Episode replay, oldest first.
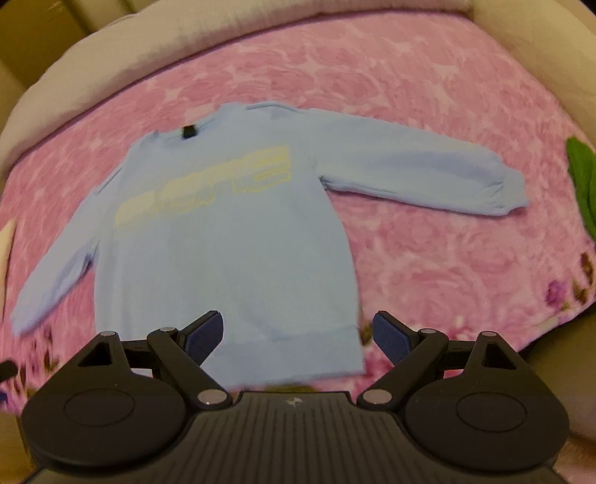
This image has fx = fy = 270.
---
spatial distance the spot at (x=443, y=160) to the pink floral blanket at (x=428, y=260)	7.1 inches
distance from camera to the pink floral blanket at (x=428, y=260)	14.3 inches
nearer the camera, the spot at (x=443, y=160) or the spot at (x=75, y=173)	the spot at (x=443, y=160)
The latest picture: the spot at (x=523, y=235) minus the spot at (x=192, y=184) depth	-5.0 inches
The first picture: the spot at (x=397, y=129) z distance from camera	17.7 inches
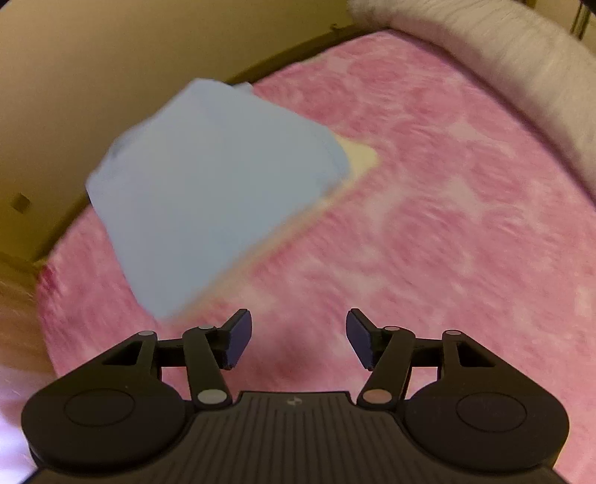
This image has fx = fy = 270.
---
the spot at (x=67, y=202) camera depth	38.3 inches
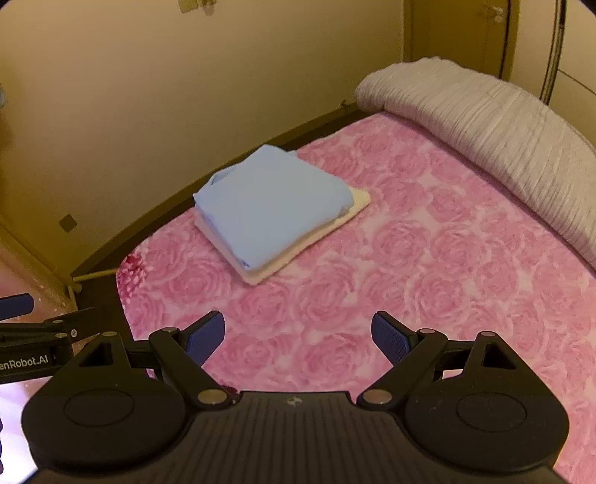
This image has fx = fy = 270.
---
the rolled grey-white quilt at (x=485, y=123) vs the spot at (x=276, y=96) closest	the rolled grey-white quilt at (x=485, y=123)
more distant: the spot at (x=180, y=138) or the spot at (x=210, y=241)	the spot at (x=180, y=138)
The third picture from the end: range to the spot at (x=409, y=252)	14.6 inches
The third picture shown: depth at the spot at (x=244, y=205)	20.1 inches
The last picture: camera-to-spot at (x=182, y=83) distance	40.9 inches
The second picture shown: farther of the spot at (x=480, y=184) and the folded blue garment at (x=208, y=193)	the spot at (x=480, y=184)
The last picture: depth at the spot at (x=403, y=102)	28.6 inches
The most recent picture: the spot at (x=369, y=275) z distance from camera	20.2 inches
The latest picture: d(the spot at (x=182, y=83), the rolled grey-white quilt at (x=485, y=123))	48.0 inches
